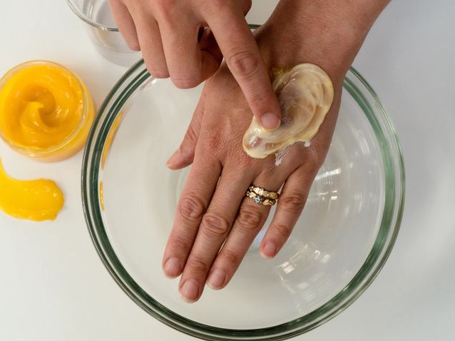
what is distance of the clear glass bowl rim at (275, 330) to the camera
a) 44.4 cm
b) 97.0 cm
a
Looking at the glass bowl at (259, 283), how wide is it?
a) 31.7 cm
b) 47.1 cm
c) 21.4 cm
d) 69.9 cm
c
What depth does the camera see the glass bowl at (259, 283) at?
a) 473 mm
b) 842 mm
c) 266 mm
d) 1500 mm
a
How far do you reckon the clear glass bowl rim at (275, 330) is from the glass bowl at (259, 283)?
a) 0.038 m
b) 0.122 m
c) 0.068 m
a
